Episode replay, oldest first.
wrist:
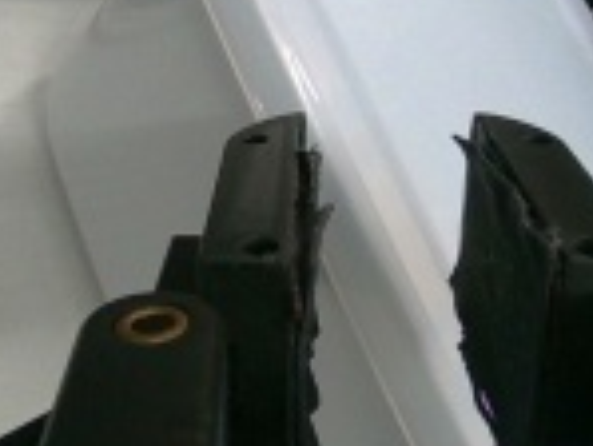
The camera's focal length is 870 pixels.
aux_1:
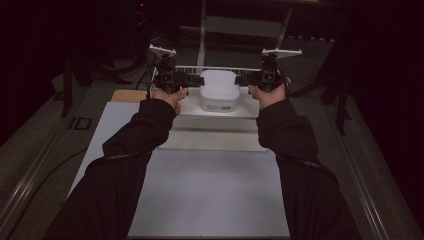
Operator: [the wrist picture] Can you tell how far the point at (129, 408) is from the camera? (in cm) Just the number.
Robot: 6
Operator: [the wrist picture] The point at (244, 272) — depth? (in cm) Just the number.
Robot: 8
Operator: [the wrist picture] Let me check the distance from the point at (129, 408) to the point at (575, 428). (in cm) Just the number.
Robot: 4
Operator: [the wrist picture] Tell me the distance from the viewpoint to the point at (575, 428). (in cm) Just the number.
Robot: 8
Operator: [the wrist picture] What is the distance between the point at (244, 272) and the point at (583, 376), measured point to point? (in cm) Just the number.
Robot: 3
